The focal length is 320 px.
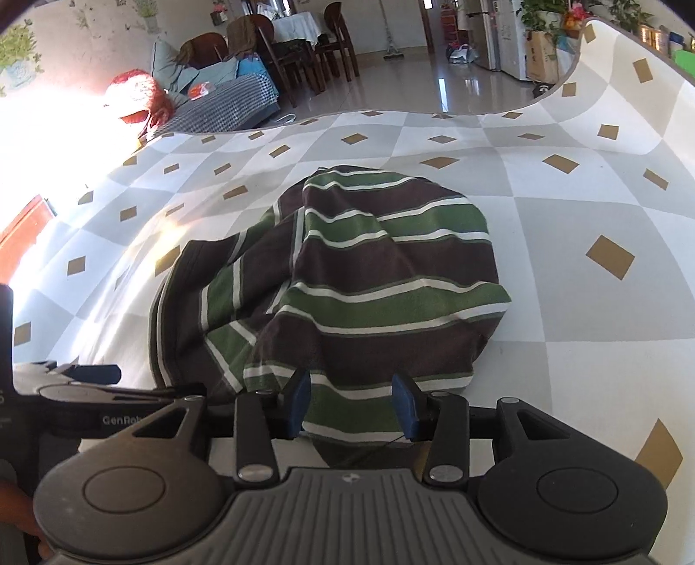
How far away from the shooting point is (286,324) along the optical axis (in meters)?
0.214

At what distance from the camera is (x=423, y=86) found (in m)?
2.055

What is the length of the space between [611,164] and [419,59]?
3964 millimetres

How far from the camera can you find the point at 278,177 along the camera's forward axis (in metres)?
0.533

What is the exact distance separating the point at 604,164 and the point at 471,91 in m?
2.022

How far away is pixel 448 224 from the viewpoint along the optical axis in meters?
0.233

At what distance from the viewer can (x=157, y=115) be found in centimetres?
105.7

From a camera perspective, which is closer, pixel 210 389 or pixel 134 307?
pixel 210 389

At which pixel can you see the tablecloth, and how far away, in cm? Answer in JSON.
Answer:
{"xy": [586, 304], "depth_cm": 20.5}

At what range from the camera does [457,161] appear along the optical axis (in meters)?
0.388

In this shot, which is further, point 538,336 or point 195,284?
point 195,284

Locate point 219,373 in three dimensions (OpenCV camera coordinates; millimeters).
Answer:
(-100, 55, 231)

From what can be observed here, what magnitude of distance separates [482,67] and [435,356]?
130.62 inches

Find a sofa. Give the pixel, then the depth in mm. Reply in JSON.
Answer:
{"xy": [217, 104], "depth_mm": 1347}

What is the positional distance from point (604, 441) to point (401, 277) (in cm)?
17.8

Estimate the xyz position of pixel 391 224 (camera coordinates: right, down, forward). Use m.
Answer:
(0.033, -0.062, 0.253)

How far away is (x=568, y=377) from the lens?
0.174 m

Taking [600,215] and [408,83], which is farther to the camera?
[408,83]

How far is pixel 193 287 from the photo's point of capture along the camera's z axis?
10.57 inches
